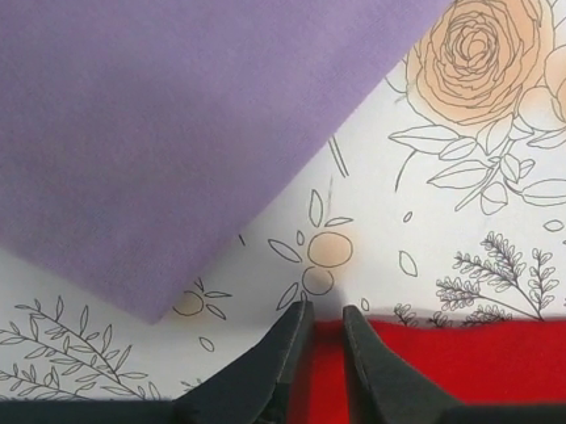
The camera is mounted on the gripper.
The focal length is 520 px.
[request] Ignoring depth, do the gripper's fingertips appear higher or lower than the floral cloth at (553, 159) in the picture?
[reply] lower
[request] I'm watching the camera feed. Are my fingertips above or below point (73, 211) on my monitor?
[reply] below
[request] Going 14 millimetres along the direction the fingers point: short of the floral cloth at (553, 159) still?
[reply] yes
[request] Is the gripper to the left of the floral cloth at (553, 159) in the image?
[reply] yes
